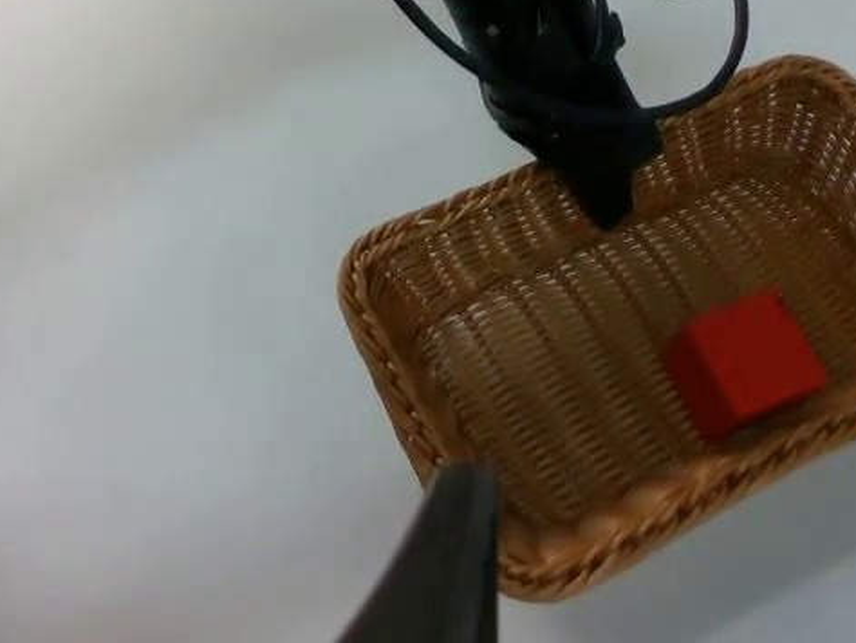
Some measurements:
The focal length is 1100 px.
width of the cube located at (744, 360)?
2.6 inches
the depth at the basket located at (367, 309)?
20.1 inches
